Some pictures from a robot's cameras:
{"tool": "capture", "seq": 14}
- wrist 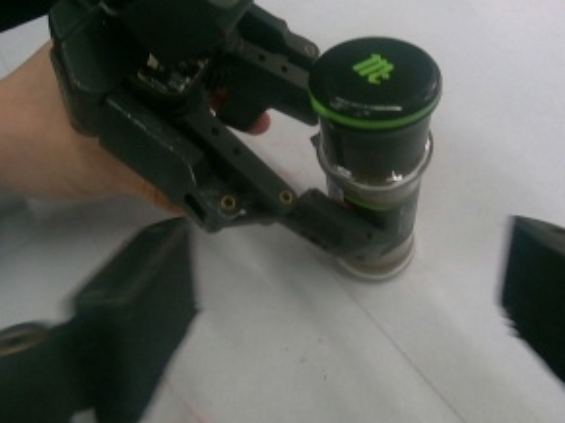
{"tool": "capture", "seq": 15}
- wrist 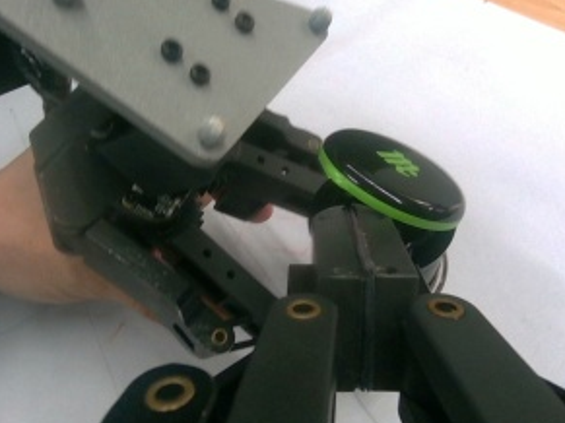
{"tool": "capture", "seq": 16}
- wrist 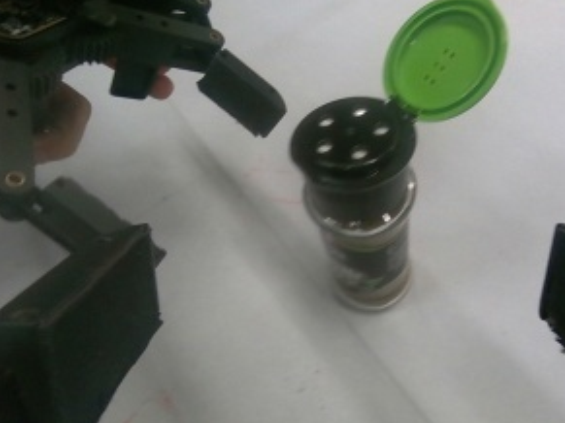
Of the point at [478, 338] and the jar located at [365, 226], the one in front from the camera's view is the jar located at [365, 226].
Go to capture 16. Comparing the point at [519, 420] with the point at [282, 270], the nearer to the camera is the point at [519, 420].
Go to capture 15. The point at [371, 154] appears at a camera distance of 5 inches.
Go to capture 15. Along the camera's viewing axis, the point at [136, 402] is 2 inches out.
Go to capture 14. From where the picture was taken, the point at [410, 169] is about 6 inches away.
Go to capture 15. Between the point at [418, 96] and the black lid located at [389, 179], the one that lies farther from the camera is the point at [418, 96].
